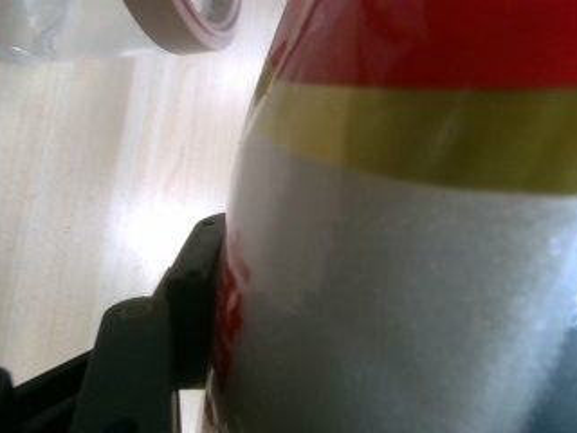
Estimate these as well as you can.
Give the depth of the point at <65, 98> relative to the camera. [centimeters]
19.0
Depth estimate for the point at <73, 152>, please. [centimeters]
19.7
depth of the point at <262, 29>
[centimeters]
47.2
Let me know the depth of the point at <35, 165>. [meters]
0.176
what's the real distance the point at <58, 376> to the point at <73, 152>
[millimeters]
161
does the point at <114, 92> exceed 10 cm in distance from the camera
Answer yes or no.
Yes
